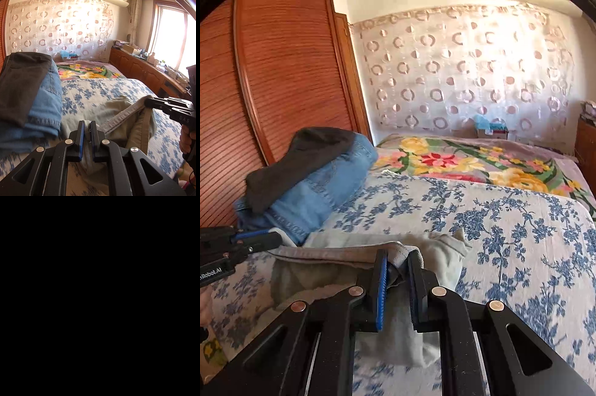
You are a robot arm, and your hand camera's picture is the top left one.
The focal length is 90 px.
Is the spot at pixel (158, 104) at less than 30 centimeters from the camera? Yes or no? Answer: yes
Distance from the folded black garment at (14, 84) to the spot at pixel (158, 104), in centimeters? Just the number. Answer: 26.7
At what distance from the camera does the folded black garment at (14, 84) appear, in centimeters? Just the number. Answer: 11.5
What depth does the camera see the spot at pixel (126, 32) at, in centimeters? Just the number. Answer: 187.2
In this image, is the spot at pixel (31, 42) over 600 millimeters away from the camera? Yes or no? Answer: yes
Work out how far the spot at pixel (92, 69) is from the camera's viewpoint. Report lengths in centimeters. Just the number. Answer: 120.5
